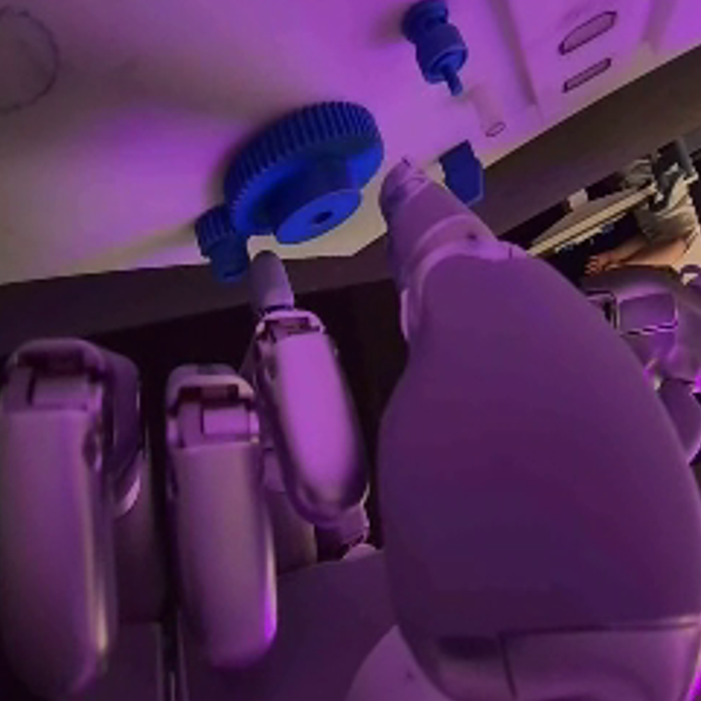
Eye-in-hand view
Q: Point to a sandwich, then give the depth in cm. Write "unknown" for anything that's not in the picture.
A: unknown
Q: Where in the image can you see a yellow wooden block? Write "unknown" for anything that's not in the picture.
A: unknown
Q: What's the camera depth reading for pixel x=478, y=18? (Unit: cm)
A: 10.1 cm
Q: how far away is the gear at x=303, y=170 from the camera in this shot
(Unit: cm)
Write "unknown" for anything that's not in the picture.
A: 12.8 cm
